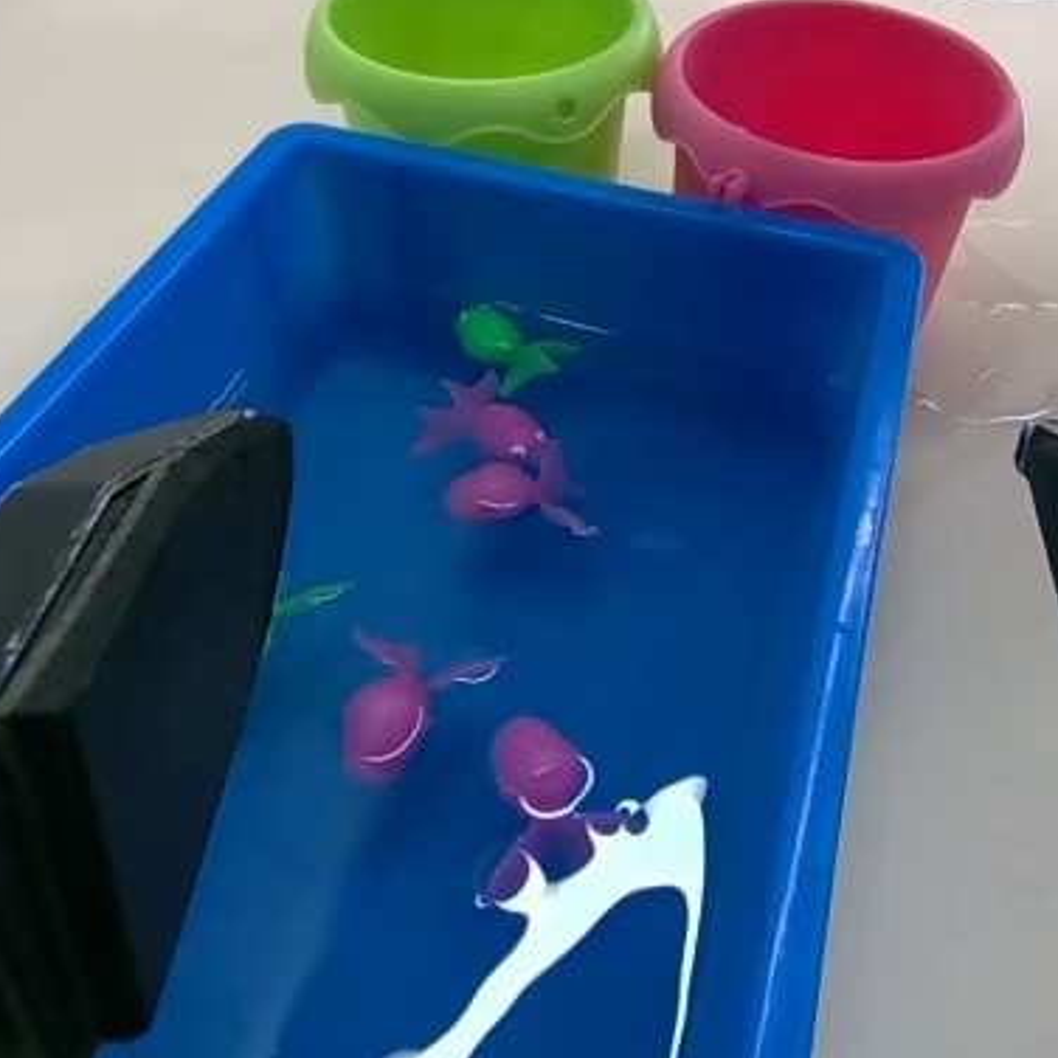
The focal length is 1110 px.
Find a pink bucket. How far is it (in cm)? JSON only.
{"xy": [837, 108], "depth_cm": 40.7}
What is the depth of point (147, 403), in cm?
28.4
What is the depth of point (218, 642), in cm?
7.8
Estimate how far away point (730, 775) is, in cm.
25.4
